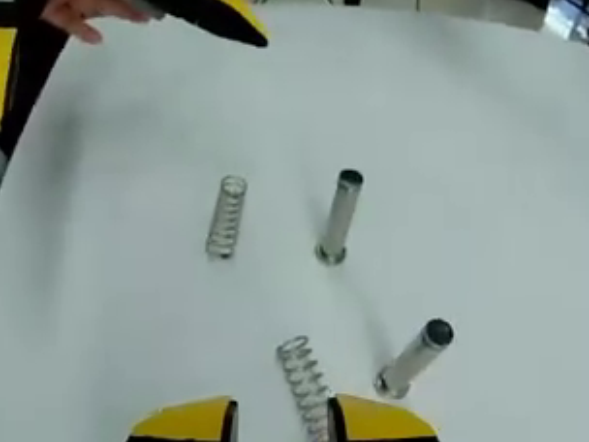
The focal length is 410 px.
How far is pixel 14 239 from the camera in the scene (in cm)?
20.7

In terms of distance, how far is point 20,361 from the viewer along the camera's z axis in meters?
0.159

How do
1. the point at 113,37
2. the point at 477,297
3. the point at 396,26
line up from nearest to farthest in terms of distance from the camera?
the point at 477,297 → the point at 113,37 → the point at 396,26

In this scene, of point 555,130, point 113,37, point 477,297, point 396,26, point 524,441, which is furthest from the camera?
point 396,26

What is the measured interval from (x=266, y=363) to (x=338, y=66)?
29.8cm

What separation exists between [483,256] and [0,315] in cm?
28.1

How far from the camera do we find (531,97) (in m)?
0.403

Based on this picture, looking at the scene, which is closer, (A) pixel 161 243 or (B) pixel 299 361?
(B) pixel 299 361

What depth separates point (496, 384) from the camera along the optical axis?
0.587 ft

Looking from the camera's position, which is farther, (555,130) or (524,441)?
(555,130)

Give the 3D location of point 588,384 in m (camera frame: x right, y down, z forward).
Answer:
(0.171, 0.093, 0.179)

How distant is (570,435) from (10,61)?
1.044ft

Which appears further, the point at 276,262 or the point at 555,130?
the point at 555,130

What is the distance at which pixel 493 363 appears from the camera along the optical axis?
0.187 m

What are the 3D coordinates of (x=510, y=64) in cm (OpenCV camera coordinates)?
(28.6, -20.3, 45.9)

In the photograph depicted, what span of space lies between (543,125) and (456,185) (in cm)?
18.3

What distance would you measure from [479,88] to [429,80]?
0.204ft

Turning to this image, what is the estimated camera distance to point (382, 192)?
263 mm

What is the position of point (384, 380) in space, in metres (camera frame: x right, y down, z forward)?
(0.041, 0.071, 0.171)

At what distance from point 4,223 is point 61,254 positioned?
56 mm

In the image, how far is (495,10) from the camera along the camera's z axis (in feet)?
10.767

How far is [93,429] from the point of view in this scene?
0.146m

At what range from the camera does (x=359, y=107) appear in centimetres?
33.1
